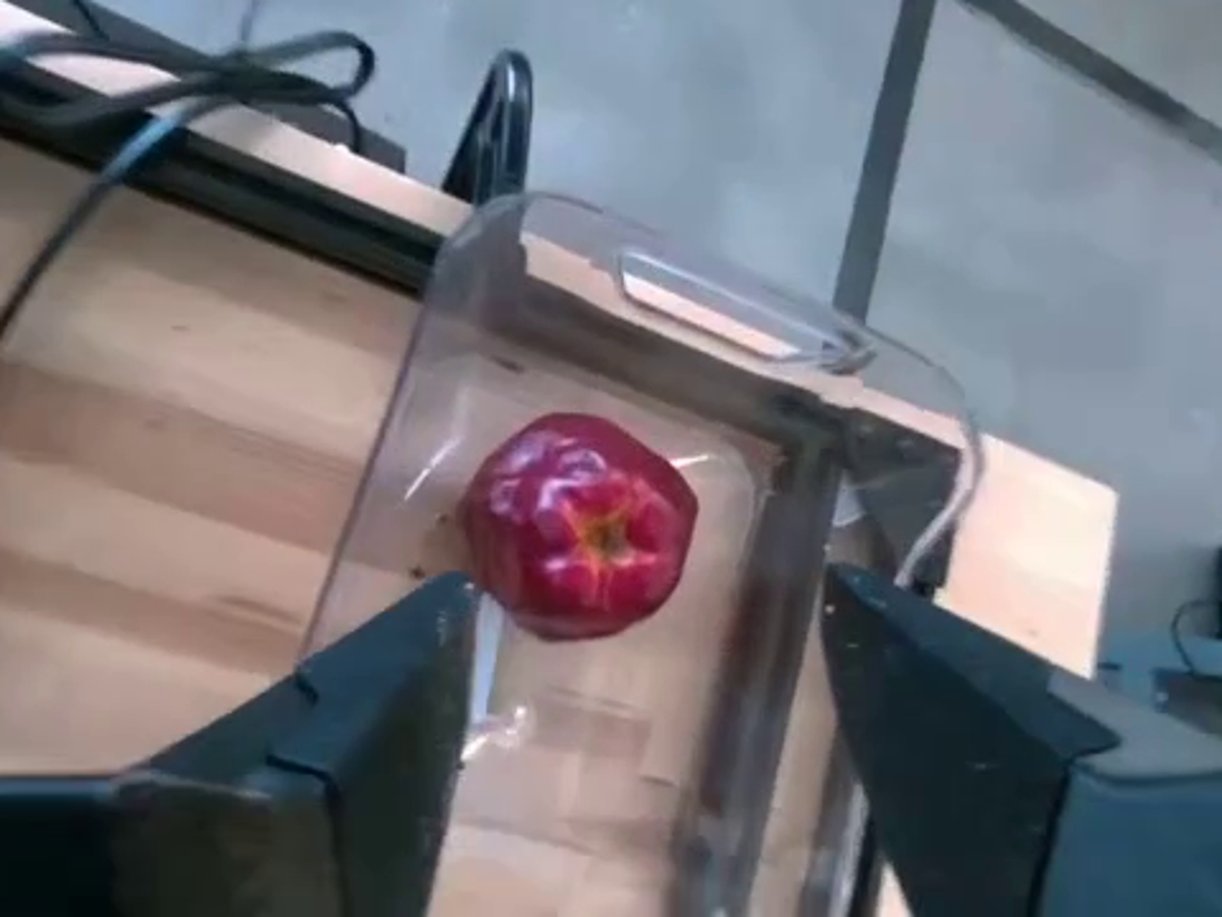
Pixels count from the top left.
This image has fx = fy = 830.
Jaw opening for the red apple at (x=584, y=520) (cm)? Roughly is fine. To fit around the red apple at (x=584, y=520), the fingers should spread 7 centimeters.
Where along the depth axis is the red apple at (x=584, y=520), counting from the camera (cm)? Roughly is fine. The camera sees the red apple at (x=584, y=520) at a depth of 23 centimeters.
